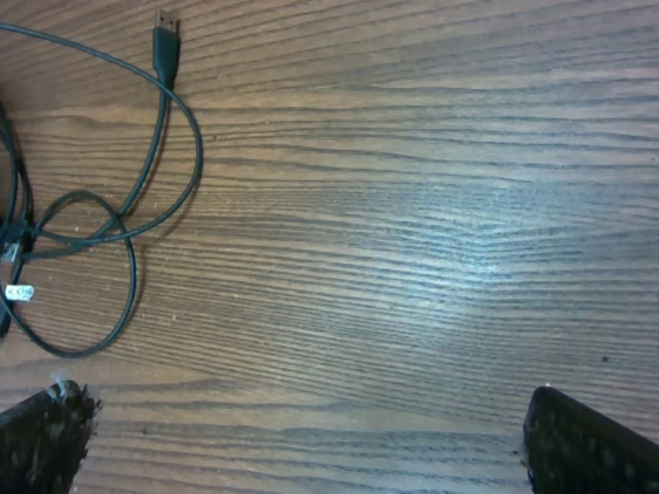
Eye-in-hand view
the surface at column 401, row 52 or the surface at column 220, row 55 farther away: the surface at column 220, row 55
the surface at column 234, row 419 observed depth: 23.8 centimetres
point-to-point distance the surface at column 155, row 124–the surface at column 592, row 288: 25.2 centimetres
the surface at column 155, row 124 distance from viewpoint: 27.2 centimetres
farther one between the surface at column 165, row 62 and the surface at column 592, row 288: the surface at column 165, row 62
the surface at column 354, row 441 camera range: 21.7 centimetres
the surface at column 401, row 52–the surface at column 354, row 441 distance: 19.8 centimetres
